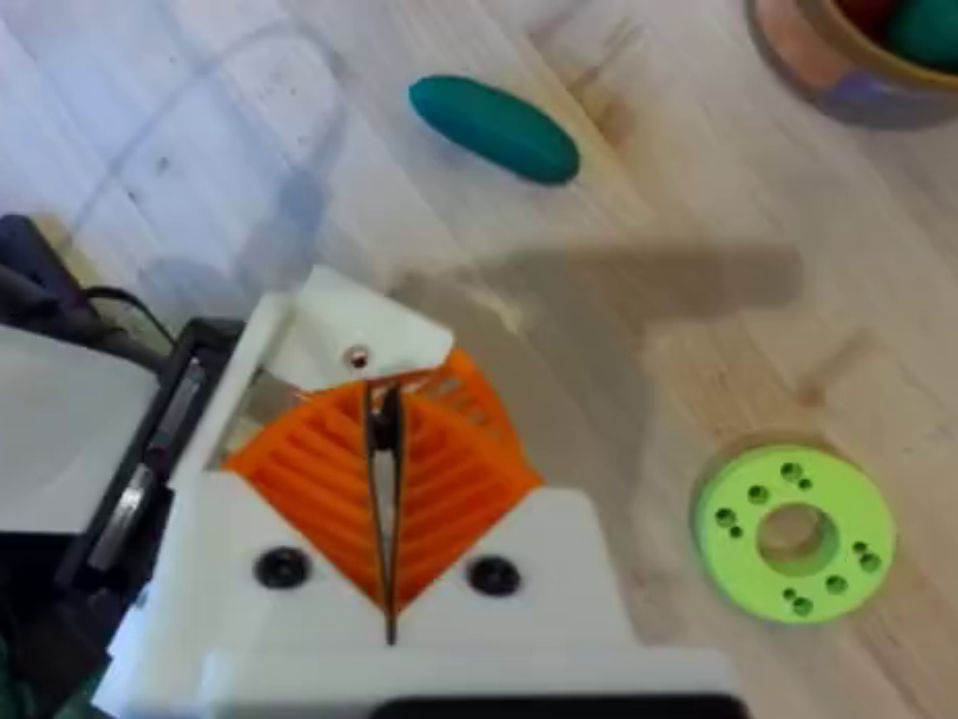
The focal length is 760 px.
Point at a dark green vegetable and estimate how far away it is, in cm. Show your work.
Location: (492, 124)
Edge pixels: (412, 83), (581, 168)
Span in the image = sqrt((581 - 412)^2 + (168 - 83)^2) = 189 px
True span: about 9.4 cm
Distance = focal length * true span / span in the image = 760 * 9.4 / 189 = 37.8 cm
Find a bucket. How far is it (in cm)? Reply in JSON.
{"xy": [874, 50], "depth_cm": 27.3}
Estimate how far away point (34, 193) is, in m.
0.452
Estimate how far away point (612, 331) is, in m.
0.397
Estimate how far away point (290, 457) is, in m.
0.164
